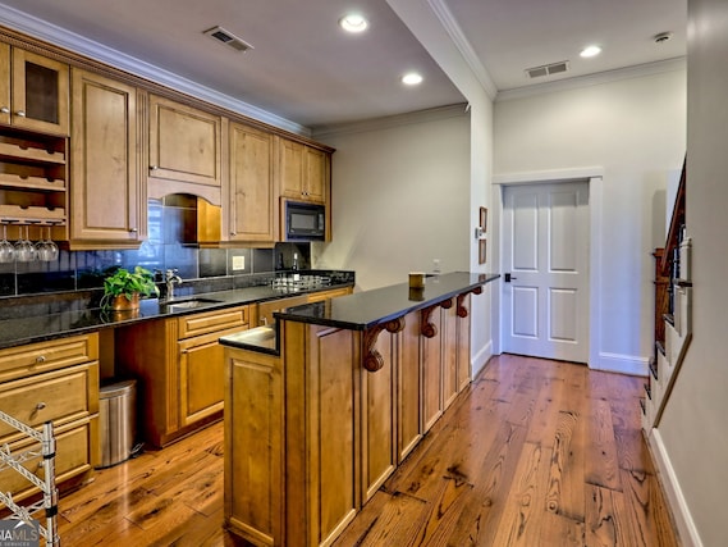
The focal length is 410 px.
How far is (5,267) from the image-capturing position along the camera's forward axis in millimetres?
2406

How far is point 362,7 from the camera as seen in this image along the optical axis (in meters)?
2.29

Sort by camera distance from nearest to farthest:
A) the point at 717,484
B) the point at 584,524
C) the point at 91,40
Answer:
the point at 717,484
the point at 584,524
the point at 91,40

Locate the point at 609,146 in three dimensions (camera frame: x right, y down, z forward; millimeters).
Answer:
(2377, -1225, 3975)

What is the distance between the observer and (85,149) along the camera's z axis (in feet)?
8.07

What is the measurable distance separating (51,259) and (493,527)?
9.01 feet

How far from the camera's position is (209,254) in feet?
12.2

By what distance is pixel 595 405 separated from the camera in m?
3.27

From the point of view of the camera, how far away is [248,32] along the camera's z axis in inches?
102

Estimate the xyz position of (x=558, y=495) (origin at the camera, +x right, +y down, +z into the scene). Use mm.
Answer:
(1000, 1137, 2113)

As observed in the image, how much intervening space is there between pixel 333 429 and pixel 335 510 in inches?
14.6

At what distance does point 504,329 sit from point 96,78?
4.31m

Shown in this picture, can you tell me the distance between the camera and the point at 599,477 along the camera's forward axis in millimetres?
2265

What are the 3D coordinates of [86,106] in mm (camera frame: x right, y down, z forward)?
(-1643, -985, 2459)

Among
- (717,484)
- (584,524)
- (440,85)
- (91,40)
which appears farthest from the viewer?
(440,85)

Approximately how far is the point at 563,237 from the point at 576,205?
0.35m

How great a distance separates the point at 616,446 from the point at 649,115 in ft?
9.87

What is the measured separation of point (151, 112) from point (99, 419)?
1.97 metres

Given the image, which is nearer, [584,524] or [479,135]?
[584,524]

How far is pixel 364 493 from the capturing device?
6.57 ft

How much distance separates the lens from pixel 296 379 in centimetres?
163

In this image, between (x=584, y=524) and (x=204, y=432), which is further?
(x=204, y=432)

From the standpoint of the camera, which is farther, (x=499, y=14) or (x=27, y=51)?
(x=499, y=14)
